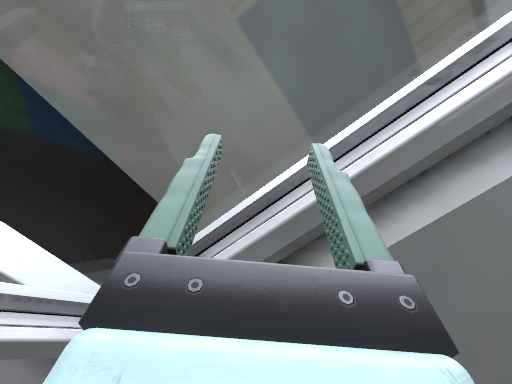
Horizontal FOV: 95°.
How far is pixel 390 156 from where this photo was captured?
295mm

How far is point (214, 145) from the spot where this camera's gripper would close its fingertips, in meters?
0.038

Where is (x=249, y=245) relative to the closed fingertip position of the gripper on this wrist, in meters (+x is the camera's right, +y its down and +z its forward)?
(-0.016, 0.106, 0.169)

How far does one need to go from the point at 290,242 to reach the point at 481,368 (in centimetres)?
47.3

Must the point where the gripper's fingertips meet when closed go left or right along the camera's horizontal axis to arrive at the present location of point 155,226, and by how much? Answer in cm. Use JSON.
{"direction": "left", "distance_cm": 4.3}

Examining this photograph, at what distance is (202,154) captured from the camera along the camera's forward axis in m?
0.133

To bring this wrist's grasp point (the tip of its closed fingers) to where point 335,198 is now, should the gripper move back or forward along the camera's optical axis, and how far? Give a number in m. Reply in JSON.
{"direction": "back", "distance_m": 0.056}

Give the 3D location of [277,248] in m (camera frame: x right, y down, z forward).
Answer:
(0.033, 0.088, 0.366)

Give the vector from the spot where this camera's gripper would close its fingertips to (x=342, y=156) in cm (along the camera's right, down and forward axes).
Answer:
(11.1, -1.9, 15.6)

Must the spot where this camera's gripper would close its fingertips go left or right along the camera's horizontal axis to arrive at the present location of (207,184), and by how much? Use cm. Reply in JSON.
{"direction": "left", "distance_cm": 3.2}

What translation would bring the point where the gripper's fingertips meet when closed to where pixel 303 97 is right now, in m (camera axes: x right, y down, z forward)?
(0.374, -0.728, 1.720)

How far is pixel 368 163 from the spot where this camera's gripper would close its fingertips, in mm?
190

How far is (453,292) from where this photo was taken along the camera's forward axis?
13.95 inches

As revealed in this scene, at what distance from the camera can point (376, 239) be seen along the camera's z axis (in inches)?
3.50

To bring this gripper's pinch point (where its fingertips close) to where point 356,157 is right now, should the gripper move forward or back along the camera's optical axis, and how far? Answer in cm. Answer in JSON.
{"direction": "forward", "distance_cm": 14.5}

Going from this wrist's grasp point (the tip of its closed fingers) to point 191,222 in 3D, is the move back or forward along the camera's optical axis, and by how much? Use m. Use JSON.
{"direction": "back", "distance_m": 0.068}

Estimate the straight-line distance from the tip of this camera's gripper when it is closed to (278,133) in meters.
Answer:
1.893

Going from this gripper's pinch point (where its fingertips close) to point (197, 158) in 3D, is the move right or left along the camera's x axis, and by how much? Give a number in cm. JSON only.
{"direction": "left", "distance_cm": 3.9}

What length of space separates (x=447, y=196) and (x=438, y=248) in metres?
0.070
